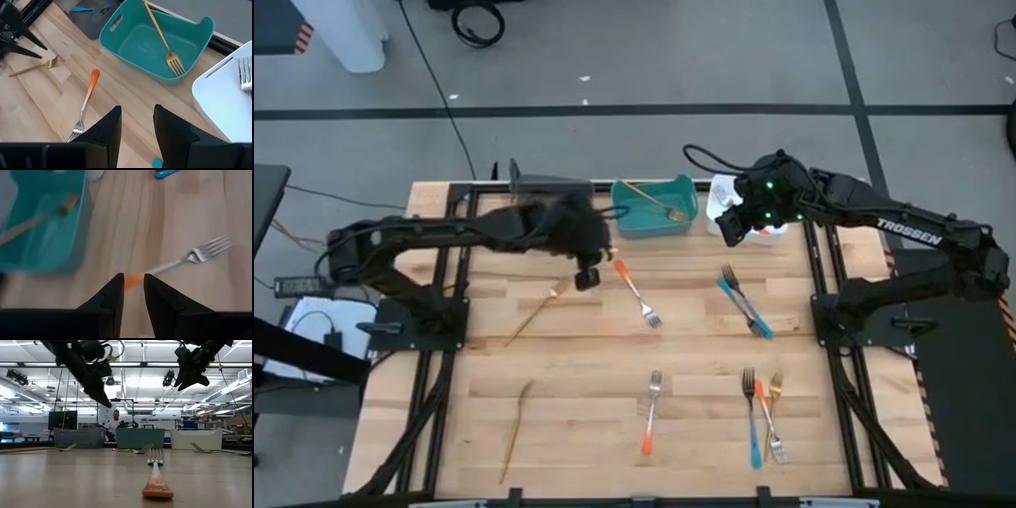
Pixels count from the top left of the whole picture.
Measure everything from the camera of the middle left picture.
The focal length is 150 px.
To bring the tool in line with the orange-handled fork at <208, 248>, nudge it right.
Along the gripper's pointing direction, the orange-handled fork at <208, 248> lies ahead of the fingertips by 0.15 metres.
